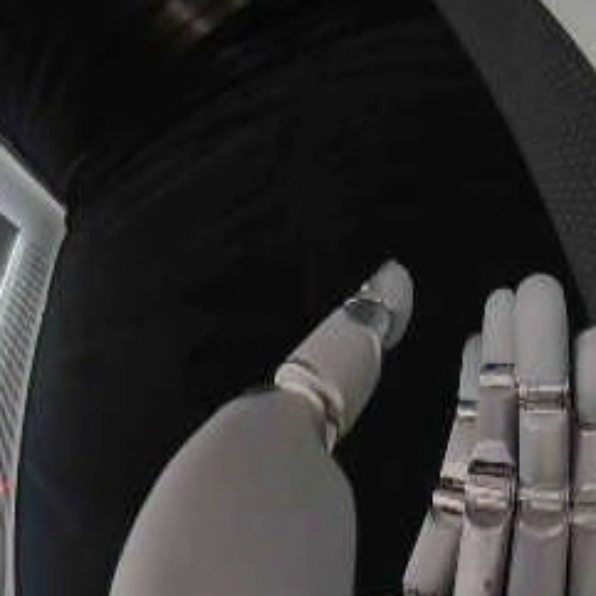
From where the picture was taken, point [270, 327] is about 78.2 cm away.
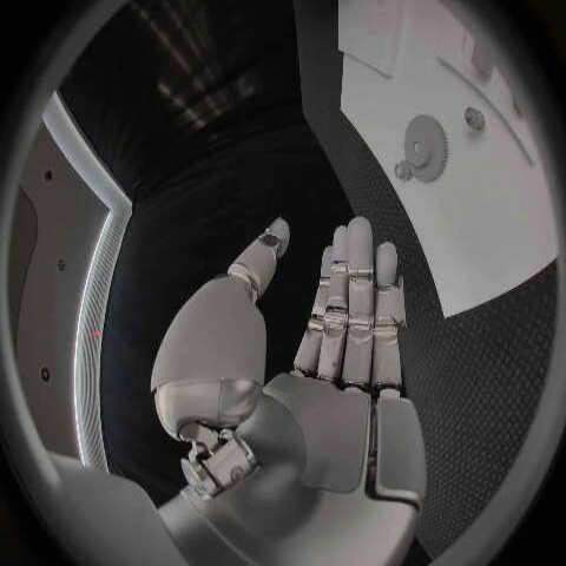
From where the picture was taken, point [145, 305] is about 76.5 cm away.
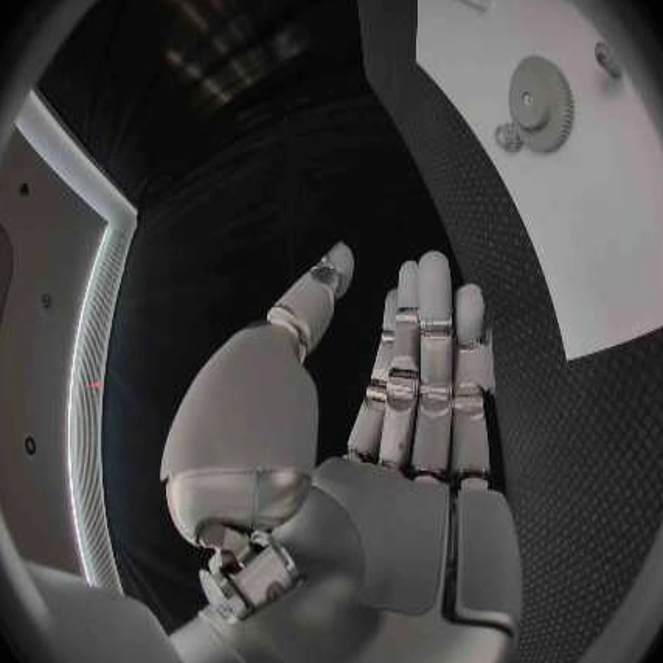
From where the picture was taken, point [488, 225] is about 19.2 cm away.
